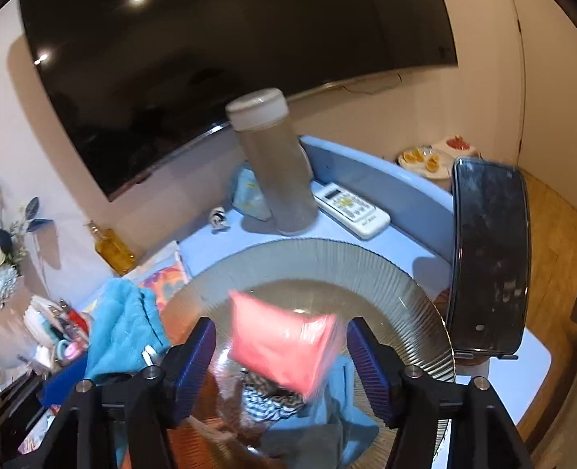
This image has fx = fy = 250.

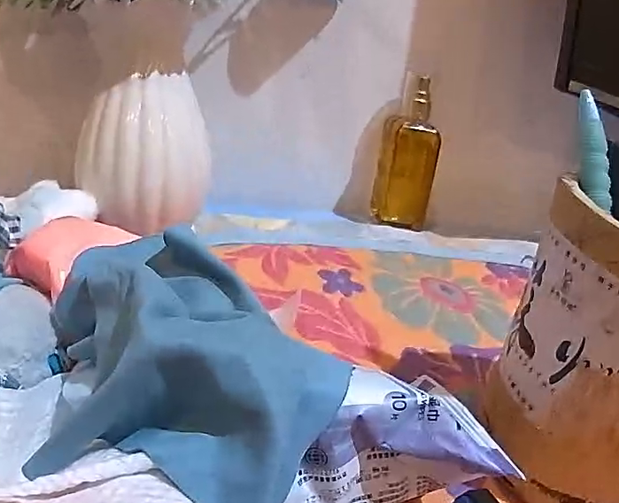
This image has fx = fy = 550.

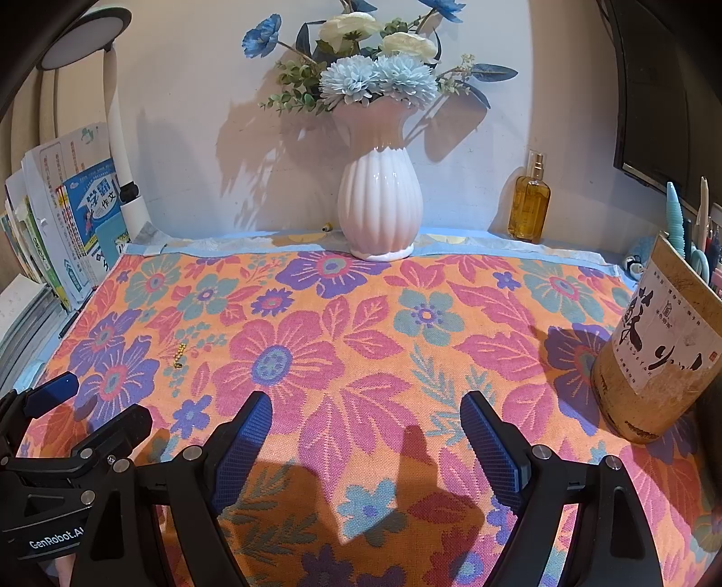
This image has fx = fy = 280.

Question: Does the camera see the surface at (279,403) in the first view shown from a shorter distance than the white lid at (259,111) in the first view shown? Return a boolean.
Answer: True

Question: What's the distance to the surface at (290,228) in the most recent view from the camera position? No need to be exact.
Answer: Around 0.40 metres.

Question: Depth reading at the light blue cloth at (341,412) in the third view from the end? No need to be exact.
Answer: Around 0.17 metres.

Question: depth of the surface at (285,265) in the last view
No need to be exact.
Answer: Around 0.29 metres.

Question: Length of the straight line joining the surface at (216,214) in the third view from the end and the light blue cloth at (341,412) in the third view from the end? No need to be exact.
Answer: Around 0.36 metres.

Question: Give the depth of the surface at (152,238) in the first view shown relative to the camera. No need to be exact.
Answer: Around 0.45 metres.

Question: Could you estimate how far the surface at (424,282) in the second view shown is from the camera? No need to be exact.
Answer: Around 0.35 metres.

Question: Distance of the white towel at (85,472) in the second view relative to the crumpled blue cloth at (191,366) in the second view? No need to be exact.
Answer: Around 0.04 metres.

